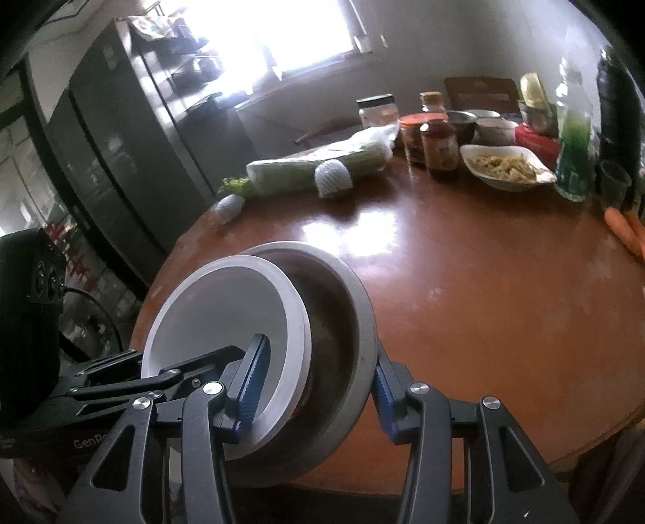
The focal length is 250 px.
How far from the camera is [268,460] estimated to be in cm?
8.0

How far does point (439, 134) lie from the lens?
0.314 metres

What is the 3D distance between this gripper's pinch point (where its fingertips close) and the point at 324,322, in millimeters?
12

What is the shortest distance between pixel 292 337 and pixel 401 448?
0.133 meters

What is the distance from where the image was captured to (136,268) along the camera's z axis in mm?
1373

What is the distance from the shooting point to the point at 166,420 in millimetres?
63

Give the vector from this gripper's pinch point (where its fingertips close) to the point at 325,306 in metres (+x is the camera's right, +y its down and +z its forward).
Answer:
(0.003, -0.019, 0.007)

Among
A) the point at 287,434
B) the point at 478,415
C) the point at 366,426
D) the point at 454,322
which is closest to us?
the point at 478,415

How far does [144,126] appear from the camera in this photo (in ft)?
2.242

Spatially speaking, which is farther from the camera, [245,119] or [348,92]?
[245,119]

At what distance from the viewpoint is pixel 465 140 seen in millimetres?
441

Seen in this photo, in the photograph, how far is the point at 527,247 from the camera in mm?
217

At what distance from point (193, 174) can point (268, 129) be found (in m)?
0.647

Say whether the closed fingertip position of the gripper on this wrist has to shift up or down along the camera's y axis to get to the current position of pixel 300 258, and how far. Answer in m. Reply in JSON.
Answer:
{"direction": "up", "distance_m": 0.047}

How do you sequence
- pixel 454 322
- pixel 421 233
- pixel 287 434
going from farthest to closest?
pixel 421 233, pixel 454 322, pixel 287 434

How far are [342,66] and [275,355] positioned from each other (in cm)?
145.7

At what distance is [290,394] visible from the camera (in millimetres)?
83

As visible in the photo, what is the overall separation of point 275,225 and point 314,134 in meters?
1.032

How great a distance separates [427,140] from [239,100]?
3.559 feet

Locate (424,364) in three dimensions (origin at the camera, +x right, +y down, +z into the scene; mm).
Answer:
(88, 73, 185)

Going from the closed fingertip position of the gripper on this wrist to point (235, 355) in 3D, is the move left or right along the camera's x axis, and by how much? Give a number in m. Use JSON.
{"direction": "left", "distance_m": 0.051}

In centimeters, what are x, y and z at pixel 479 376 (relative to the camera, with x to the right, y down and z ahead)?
(12.9, 8.1, 15.7)

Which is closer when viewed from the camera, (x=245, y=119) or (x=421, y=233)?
(x=421, y=233)

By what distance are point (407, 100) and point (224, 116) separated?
3.291 feet

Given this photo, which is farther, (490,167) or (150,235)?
(150,235)

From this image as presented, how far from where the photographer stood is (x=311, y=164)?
424mm

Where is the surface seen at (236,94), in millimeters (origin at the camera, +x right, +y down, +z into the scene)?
(-400, -887, 936)
